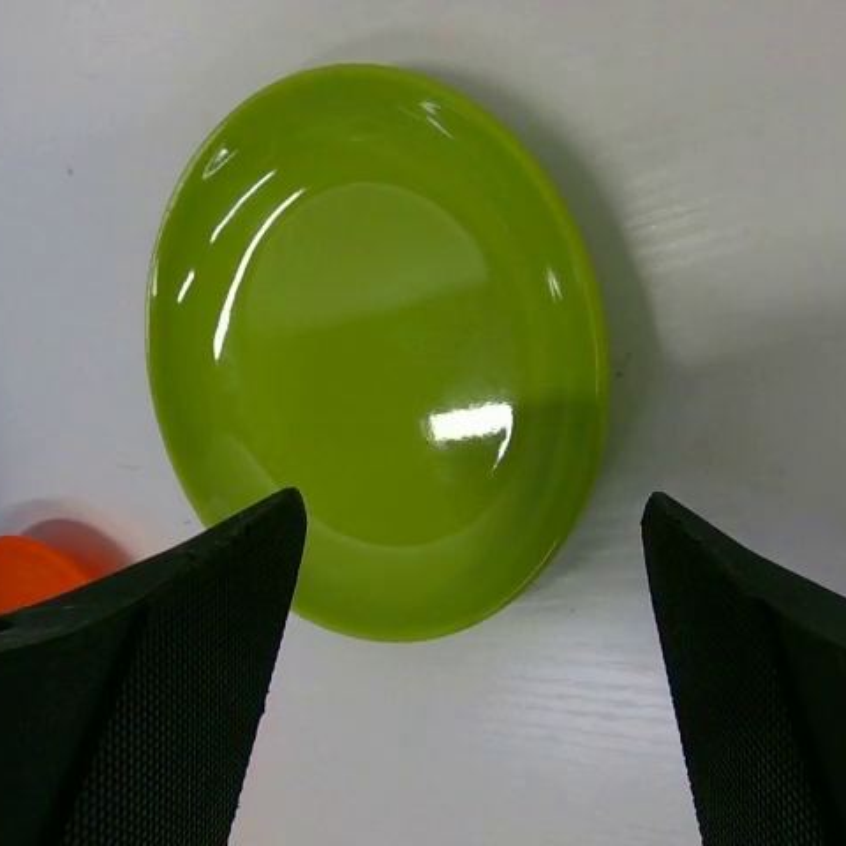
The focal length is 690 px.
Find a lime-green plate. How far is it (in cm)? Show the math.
Location: (374, 330)
Edges: (377, 66), (377, 638)
Apparent span = 638 - 66 = 572 px
Physical span ~ 14.8 cm
Depth = focal length * physical span / apparent span = 690 * 14.8 / 572 = 17.9 cm
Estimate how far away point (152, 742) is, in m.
0.084
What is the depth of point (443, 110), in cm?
16.1
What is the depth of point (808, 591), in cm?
9.0
